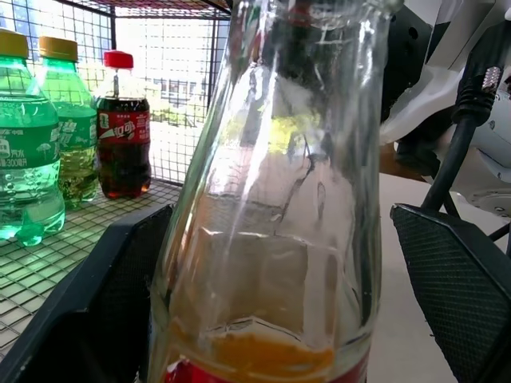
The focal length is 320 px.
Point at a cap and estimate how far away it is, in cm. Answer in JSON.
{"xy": [52, 47], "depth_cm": 27.1}
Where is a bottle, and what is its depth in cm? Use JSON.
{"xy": [121, 104], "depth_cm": 32.8}
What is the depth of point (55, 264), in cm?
23.4
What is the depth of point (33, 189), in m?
0.243
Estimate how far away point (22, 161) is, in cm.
22.8
